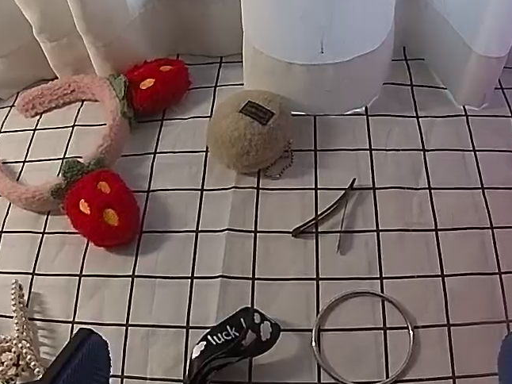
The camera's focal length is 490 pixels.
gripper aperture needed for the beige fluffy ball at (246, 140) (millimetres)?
66

